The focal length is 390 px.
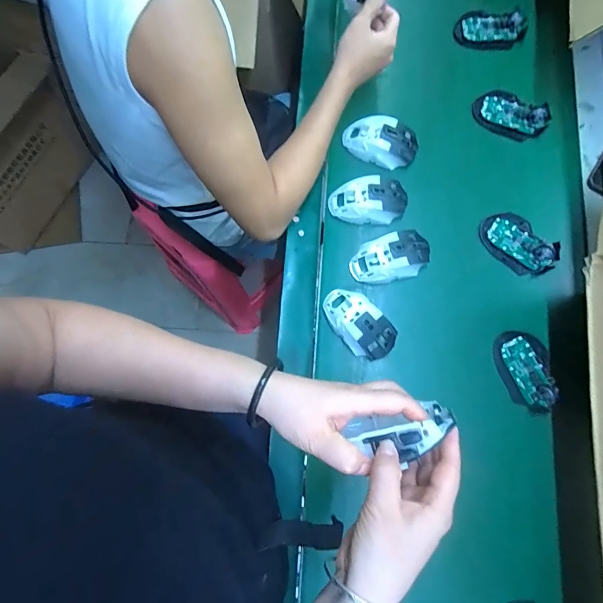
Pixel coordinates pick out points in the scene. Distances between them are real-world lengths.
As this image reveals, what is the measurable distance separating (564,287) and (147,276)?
1.32 metres

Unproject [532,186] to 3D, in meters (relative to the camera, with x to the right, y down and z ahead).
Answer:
(0.356, -0.176, 0.594)

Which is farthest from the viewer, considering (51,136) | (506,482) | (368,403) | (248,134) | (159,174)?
(51,136)

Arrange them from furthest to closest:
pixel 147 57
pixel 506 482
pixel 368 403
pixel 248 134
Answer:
pixel 506 482, pixel 248 134, pixel 147 57, pixel 368 403

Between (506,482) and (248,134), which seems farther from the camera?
(506,482)

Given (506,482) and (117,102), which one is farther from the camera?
(506,482)

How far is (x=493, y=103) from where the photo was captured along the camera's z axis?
627 millimetres

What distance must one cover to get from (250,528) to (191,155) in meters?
0.40

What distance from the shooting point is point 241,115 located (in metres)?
0.44

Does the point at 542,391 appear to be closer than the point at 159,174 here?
Yes

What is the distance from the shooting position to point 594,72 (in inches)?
25.22

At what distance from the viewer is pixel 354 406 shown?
30.3 cm

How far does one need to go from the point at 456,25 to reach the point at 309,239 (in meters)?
0.45

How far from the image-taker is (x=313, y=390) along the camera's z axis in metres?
0.31

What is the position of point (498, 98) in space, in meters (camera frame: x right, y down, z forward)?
(0.319, -0.326, 0.629)

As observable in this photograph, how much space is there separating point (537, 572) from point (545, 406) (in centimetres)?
20.9

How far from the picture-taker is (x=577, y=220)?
0.58m

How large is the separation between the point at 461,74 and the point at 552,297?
394mm

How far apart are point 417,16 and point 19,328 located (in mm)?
749

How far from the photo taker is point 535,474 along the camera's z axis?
49.8 centimetres

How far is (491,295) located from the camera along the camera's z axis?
0.58m

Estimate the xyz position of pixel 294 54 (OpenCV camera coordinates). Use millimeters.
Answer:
(-16, -550, 892)

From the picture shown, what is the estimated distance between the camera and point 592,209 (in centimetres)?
58.4
